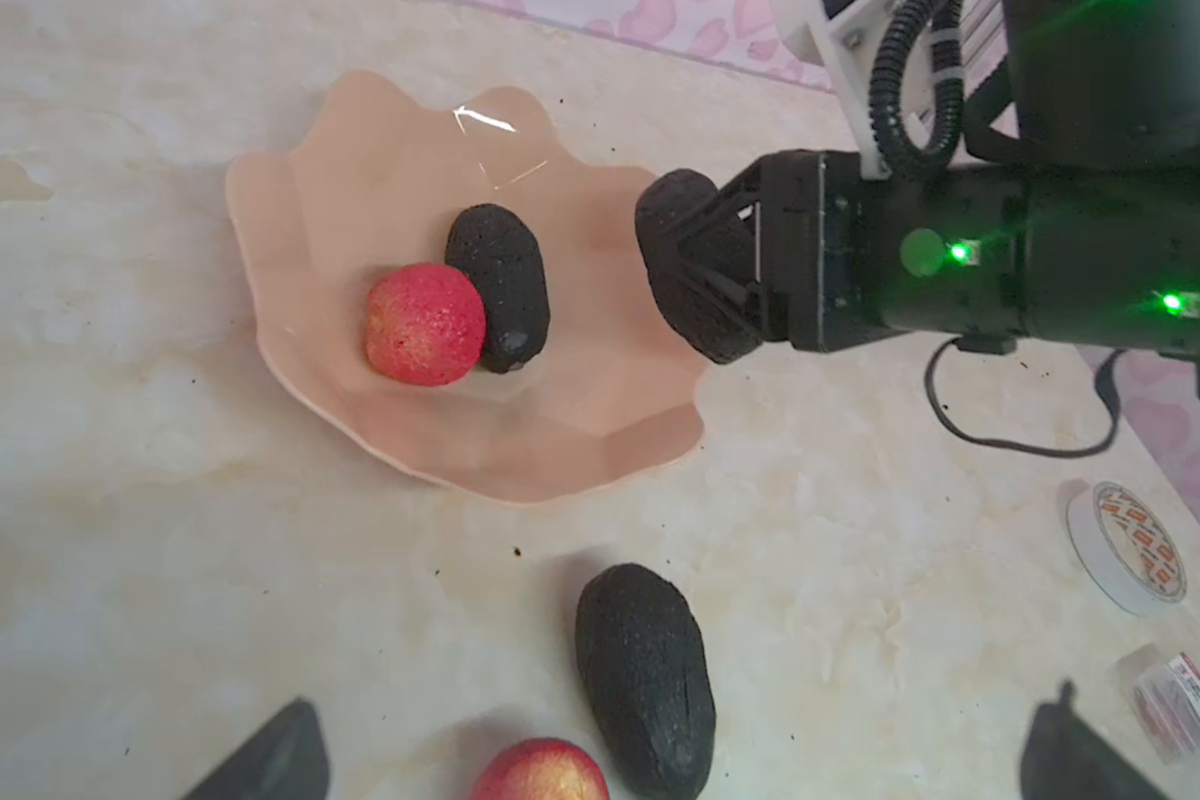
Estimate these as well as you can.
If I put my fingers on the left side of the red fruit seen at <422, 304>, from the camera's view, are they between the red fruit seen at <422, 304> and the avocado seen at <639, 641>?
no
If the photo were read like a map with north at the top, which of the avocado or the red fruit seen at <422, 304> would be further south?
the avocado
